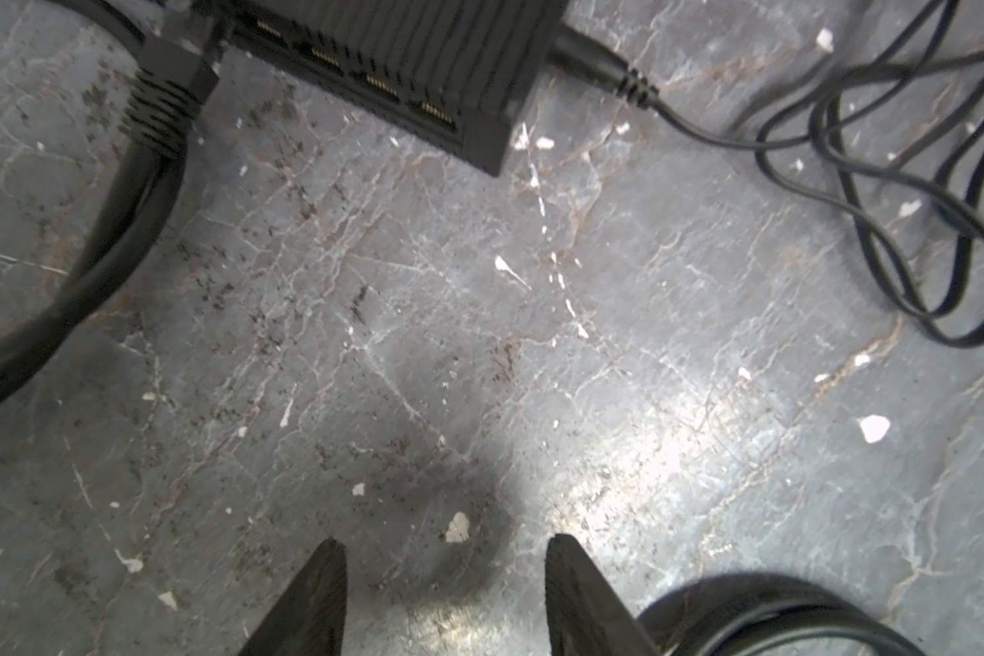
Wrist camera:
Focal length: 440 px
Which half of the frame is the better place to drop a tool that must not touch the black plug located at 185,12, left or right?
right
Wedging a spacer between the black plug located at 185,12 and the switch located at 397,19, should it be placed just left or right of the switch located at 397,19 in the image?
left
